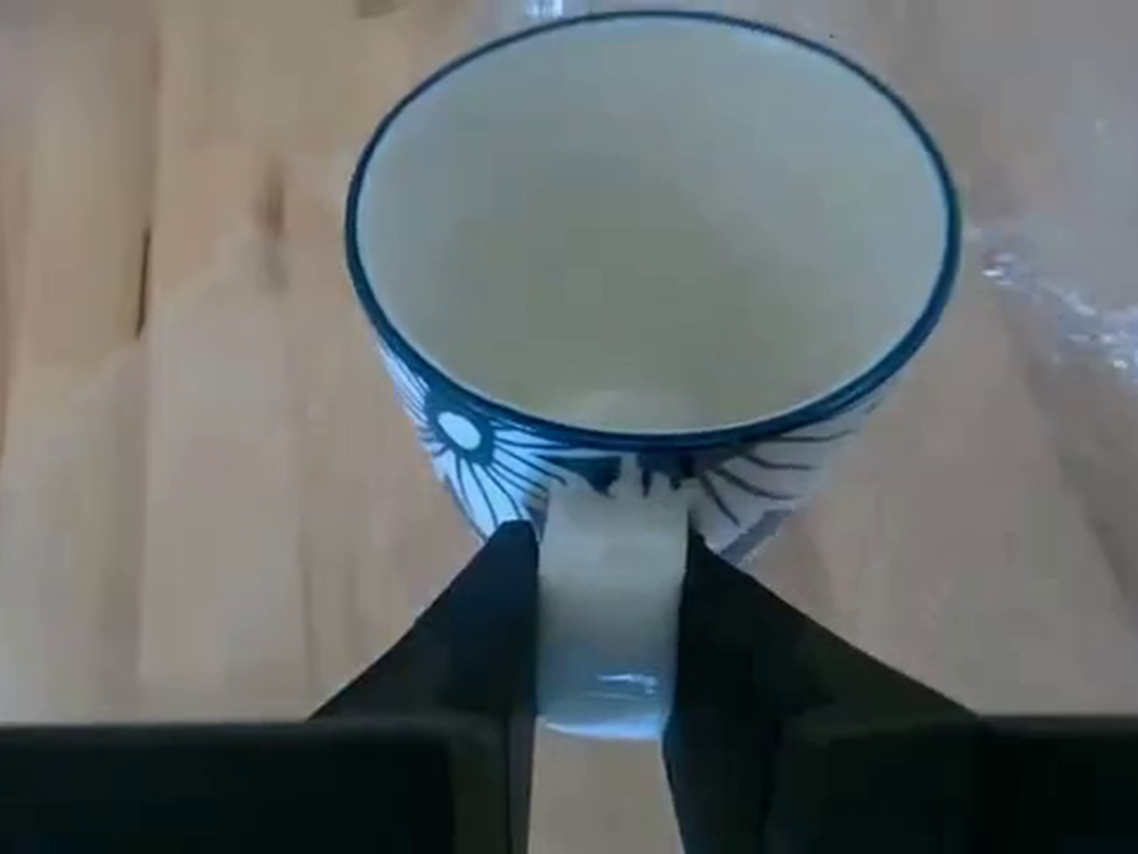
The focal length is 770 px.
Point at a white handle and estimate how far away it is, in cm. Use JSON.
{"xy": [612, 534], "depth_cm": 8.9}
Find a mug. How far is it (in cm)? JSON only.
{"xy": [655, 202], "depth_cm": 13.3}
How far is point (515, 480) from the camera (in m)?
0.100
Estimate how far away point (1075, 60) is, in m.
0.246
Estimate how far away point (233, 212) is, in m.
0.250
